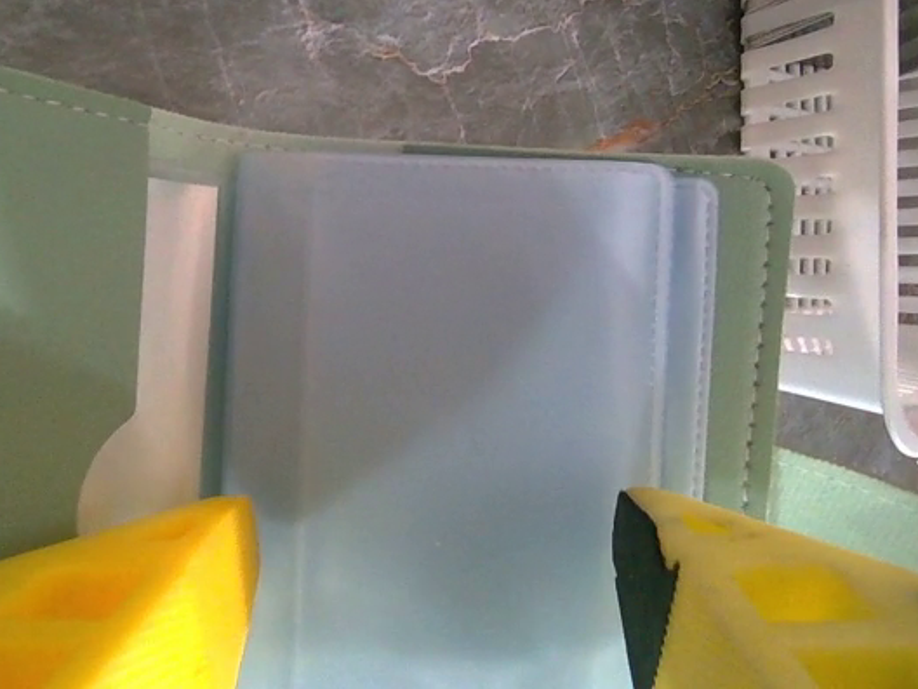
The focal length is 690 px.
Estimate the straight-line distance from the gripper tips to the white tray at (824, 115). About 5.3 inches.
